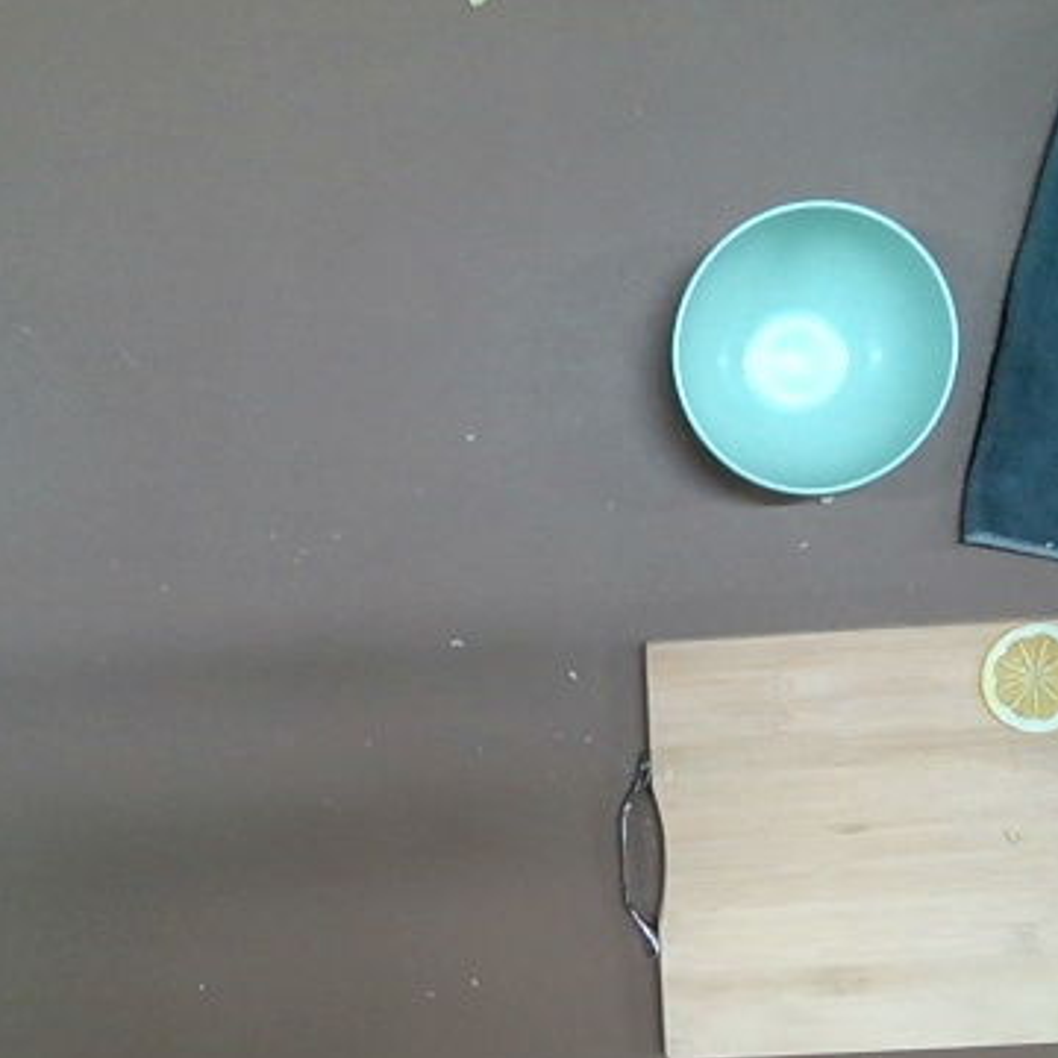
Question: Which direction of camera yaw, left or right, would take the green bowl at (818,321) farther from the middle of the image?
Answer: left

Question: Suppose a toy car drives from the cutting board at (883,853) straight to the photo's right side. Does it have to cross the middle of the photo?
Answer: no

